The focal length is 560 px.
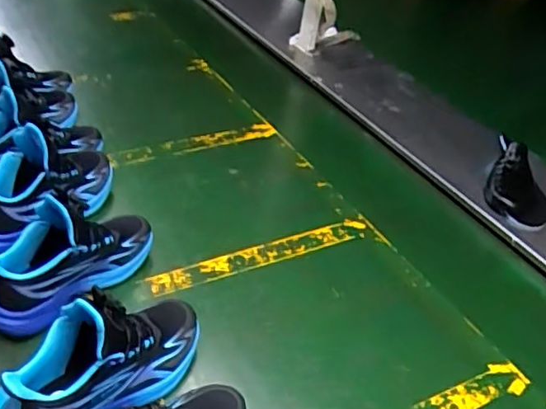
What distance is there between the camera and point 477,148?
112.8cm

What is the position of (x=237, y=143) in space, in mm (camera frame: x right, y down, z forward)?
(-67, -112, 1047)

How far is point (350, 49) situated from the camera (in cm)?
142.5

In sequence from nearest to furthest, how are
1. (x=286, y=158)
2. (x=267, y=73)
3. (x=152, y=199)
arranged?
(x=152, y=199)
(x=286, y=158)
(x=267, y=73)

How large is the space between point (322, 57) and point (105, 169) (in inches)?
26.03

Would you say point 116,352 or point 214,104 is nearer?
point 116,352

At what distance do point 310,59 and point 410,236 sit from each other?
0.569m

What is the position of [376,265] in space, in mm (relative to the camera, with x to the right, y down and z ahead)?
(146, 89, 830)

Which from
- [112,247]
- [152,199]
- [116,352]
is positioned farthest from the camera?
[152,199]

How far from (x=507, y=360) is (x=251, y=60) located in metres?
0.899

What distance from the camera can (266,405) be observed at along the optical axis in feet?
2.052

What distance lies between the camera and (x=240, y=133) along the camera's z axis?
106.6 centimetres

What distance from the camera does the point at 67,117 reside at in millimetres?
965

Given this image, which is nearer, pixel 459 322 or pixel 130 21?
pixel 459 322

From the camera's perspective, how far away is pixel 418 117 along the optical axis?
1.166 metres

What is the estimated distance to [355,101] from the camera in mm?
1173

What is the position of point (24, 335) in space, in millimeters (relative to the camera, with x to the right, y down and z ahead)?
(-290, 152, 623)

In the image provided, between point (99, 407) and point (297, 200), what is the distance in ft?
1.609

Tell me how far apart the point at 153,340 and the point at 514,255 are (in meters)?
0.576

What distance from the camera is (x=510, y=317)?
0.806m

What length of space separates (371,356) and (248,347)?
152mm

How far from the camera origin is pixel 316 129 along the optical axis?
1175 millimetres

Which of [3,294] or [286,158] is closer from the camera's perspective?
[3,294]
